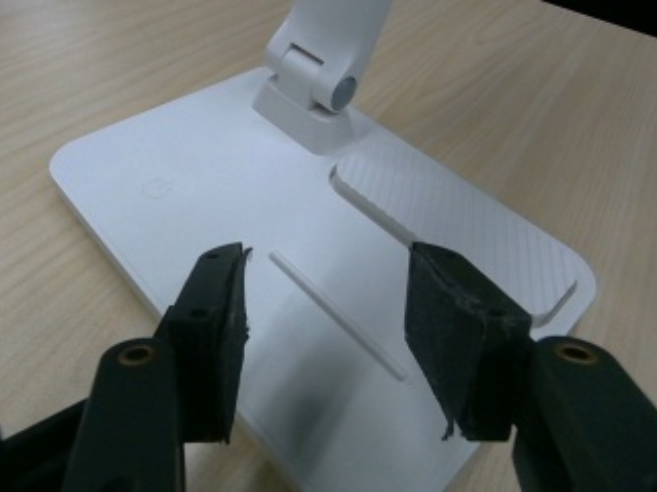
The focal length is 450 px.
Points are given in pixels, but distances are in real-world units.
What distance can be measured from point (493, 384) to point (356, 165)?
115 millimetres

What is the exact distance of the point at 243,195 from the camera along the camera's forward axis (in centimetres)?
15.8

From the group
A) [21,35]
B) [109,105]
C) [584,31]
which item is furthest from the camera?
[584,31]

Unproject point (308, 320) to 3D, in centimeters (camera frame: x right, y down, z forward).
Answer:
(-0.6, 2.2, 13.1)

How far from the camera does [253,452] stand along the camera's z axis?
4.59 inches

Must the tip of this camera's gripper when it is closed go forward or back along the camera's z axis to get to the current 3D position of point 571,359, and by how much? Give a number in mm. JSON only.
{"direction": "back", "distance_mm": 46}

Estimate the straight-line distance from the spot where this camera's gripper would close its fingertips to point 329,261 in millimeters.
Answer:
32

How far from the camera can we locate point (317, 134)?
0.176 meters

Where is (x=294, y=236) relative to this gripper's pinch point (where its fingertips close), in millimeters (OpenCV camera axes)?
(-12, -11, 37)

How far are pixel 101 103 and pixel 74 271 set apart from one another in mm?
103

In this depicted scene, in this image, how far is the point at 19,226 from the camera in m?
0.150

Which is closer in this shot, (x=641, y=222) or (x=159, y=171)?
(x=159, y=171)

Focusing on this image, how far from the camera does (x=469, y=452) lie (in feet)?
0.351

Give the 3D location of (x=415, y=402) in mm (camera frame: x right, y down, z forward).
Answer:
(22, 39, 114)

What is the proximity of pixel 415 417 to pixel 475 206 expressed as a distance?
87 millimetres

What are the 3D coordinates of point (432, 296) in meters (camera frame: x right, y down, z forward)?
(0.020, 0.010, 0.089)

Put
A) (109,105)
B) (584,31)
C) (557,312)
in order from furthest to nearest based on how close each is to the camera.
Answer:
(584,31) → (109,105) → (557,312)

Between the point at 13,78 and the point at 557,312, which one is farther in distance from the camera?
the point at 13,78

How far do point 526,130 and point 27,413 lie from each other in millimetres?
255

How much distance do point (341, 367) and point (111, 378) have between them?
74mm

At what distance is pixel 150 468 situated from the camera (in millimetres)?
46

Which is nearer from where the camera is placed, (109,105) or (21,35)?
(109,105)

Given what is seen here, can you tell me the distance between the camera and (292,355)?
0.388 ft

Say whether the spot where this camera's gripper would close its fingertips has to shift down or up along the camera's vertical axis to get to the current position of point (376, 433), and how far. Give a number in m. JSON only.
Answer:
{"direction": "down", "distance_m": 0.040}

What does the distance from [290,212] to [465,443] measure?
0.089 m

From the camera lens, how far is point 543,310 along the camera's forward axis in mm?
134

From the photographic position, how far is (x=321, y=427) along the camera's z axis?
0.112 m
